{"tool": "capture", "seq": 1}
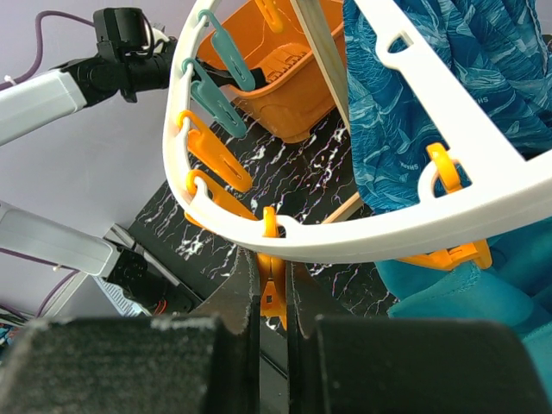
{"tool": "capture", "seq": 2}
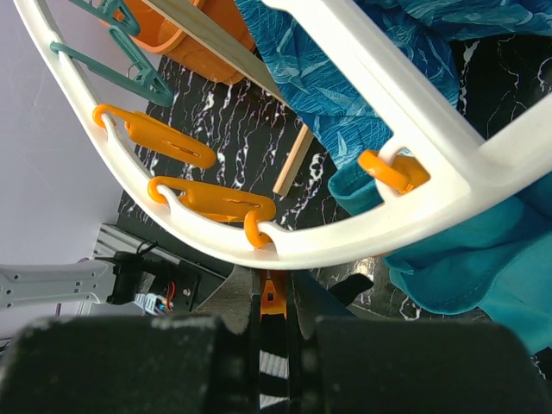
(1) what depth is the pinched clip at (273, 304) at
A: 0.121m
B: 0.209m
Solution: A
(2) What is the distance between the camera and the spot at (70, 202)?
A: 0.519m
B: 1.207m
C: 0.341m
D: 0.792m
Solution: D
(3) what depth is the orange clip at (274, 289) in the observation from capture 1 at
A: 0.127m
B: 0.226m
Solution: A
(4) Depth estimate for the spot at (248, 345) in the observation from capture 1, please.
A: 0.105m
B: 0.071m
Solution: B
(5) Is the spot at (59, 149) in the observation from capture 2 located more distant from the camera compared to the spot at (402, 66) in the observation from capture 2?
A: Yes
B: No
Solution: A
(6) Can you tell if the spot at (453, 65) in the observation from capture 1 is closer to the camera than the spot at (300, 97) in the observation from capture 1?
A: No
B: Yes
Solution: B
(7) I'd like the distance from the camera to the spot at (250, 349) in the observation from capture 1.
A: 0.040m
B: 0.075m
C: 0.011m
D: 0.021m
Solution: B
